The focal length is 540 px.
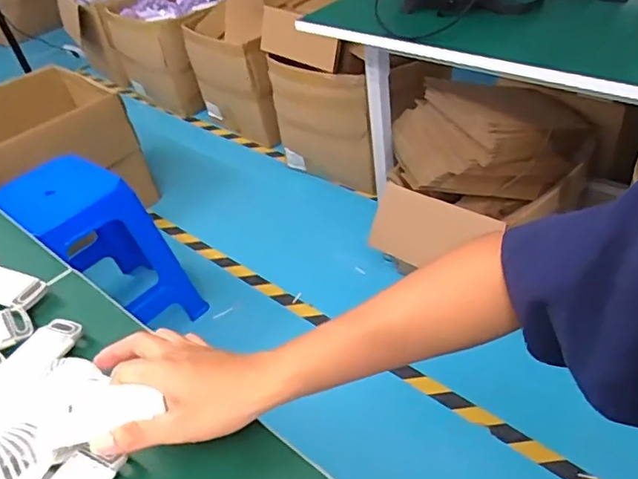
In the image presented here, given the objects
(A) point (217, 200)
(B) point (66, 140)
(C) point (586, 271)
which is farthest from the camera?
(A) point (217, 200)

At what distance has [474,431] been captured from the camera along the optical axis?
116.5 centimetres

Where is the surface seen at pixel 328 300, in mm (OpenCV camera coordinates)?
(40, 223, 2000)

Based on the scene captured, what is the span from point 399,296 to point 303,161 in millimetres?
1528

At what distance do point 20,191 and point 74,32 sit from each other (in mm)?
1591

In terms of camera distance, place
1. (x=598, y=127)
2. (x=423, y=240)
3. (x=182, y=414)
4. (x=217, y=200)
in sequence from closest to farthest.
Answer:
(x=182, y=414)
(x=423, y=240)
(x=598, y=127)
(x=217, y=200)

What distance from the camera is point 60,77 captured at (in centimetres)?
191.5

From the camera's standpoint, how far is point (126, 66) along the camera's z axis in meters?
2.517

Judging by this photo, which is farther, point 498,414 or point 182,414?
point 498,414

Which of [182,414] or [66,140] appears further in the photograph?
[66,140]

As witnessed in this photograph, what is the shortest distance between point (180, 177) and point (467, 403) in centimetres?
125.9

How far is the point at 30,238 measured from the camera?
0.722 metres

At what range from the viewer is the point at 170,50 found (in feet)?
7.381

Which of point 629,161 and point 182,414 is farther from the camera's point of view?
point 629,161

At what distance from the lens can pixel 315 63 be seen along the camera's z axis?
1676 mm

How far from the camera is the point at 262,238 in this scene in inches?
79.92

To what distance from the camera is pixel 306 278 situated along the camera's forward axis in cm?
201.2

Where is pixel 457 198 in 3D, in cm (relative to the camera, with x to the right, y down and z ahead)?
(34.9, -10.3, 133.0)

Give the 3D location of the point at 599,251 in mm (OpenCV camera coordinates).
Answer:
(166, 7, 307)

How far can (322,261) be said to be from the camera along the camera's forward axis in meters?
2.003

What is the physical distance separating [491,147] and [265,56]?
3.099 ft

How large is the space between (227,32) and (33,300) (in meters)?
1.493

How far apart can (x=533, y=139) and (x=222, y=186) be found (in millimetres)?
1131
